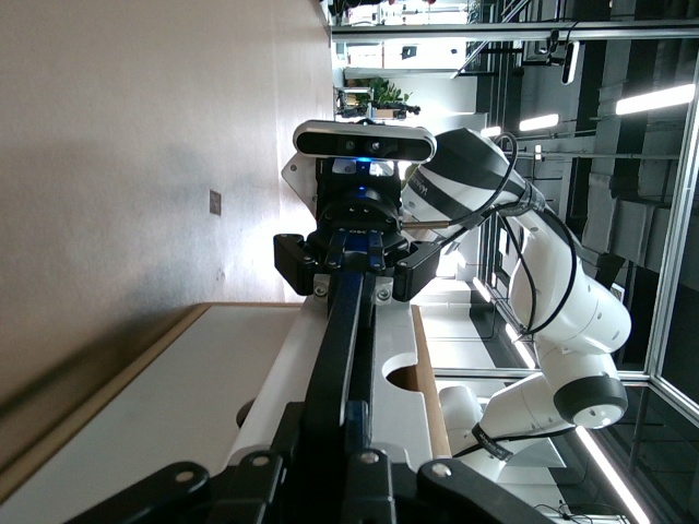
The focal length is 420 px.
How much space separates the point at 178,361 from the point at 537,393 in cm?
60.2

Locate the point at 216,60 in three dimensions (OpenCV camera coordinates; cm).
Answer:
(-14.3, -21.6, 44.1)

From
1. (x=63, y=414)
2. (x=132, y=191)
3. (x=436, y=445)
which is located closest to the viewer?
(x=436, y=445)

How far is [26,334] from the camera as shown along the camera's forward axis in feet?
0.68

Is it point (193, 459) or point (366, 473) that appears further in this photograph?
point (193, 459)

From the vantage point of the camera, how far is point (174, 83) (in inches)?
13.89

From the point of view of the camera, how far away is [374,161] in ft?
1.01

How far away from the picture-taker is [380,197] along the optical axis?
308mm

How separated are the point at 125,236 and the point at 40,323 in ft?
0.29

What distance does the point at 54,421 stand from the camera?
22.7 cm

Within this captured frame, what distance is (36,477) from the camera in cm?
19.8

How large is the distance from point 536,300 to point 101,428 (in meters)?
0.51

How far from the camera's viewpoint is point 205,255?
419 millimetres

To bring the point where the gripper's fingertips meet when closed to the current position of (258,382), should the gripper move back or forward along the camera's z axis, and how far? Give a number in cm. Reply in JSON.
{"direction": "forward", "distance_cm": 11.3}

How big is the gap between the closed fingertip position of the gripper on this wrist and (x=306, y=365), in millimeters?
30

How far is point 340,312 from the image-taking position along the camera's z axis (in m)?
0.19

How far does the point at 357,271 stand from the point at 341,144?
10.2cm

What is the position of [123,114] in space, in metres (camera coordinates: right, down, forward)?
(-0.155, -0.104, 0.284)

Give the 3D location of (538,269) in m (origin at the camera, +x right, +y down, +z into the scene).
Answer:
(0.245, 0.003, 0.555)

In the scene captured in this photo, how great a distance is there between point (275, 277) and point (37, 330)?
0.49 metres

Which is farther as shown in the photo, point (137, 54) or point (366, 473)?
point (137, 54)

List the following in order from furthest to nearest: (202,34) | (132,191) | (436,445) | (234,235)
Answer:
(234,235) → (202,34) → (132,191) → (436,445)

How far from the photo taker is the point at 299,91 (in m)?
0.88

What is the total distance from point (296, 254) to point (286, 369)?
9.2 centimetres

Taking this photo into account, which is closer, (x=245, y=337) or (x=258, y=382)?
(x=258, y=382)

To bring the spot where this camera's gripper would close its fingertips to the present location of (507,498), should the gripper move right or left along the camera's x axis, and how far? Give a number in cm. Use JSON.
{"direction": "right", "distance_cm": 4.6}

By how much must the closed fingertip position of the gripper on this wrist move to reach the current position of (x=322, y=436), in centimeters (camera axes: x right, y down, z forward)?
(0.1, -0.9, -3.2)
